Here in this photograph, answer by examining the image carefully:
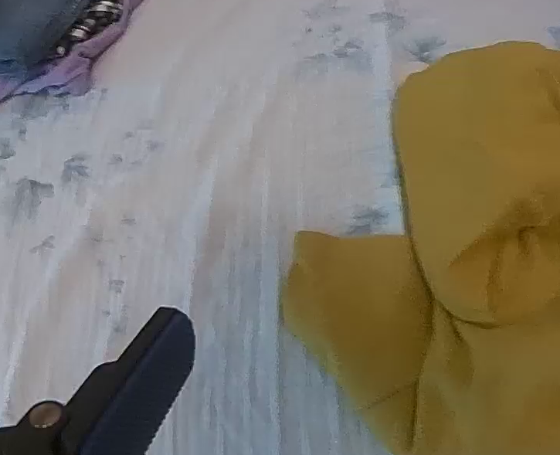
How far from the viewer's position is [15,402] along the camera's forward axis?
290 millimetres

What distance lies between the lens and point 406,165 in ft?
1.02

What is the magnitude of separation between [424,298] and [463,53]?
0.18 meters

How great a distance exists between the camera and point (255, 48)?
0.42 meters

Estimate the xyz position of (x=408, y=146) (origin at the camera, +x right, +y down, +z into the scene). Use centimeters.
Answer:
(8.8, -5.6, 31.5)

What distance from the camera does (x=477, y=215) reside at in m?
0.26

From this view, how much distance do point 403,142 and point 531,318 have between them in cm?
15.1

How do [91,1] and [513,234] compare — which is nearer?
[513,234]

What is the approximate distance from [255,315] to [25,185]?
25.1 centimetres

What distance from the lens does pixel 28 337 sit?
0.31 metres

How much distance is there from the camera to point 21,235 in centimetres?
36.1

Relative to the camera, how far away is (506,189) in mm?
254

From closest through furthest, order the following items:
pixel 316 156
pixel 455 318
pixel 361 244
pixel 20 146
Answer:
pixel 455 318
pixel 361 244
pixel 316 156
pixel 20 146

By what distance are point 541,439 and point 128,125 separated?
38.5 centimetres

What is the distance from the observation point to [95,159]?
1.266 feet

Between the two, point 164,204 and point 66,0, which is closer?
point 164,204

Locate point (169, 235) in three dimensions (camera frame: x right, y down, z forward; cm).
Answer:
(-8.0, 0.6, 33.6)

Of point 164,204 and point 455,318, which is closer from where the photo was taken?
point 455,318

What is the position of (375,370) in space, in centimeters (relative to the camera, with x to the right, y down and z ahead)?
(4.8, 7.7, 24.4)

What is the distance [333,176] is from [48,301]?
23.4 centimetres

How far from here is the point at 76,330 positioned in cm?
31.1

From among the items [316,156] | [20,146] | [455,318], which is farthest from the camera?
[20,146]

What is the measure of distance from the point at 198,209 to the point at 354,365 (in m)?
0.16
